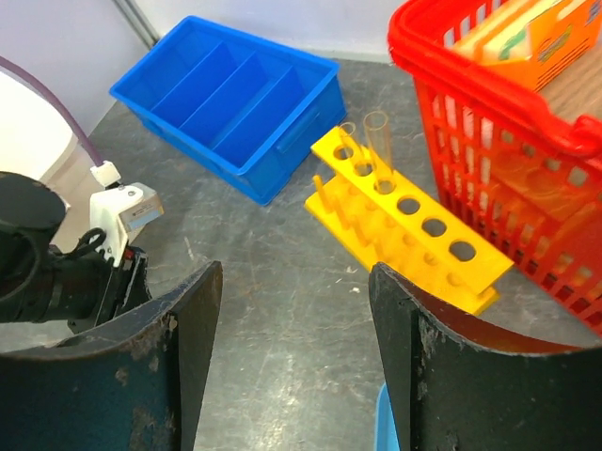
Distance from camera to the point at 35,262 minus distance to the point at 181,309: what is it? A rough figure will do.
=> The point at 35,262 is farther by 6 inches.
Depth estimate for the point at 392,227, please. A rough figure will do.
=> The point at 392,227 sits about 17 inches away.
Estimate the distance between the camera and the point at 149,133. A rough figure will do.
=> Roughly 26 inches.
